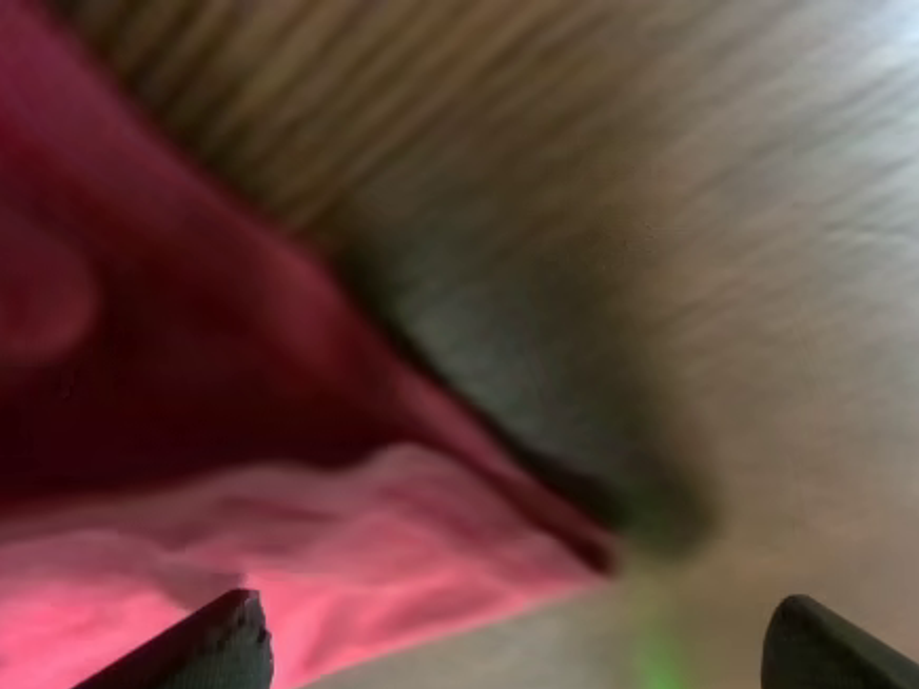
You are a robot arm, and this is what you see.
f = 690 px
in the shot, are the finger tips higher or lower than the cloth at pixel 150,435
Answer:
The finger tips are lower in the shot.
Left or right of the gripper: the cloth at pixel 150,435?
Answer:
Left for the cloth at pixel 150,435.
